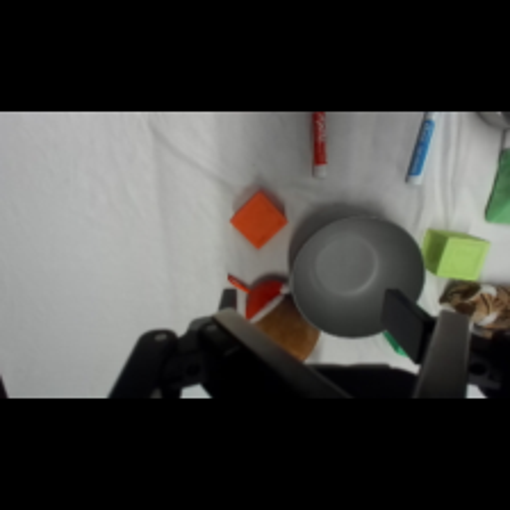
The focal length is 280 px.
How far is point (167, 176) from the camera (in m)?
0.401
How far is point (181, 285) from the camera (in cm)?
45.1
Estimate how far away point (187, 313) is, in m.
0.466
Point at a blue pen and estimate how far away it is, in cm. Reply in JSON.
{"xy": [417, 162], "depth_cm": 37.4}
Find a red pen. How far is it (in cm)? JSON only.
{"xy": [319, 137], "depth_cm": 36.5}
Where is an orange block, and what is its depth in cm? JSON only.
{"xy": [258, 219], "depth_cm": 36.8}
